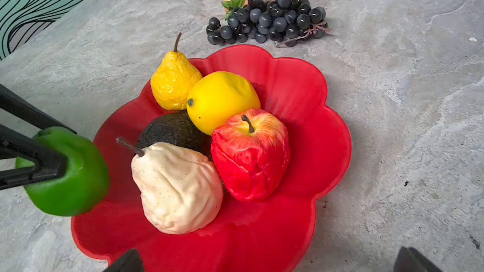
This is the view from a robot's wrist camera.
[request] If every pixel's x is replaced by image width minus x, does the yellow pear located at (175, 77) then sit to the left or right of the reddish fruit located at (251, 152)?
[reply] right
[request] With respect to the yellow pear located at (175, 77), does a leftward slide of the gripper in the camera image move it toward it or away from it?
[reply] toward it
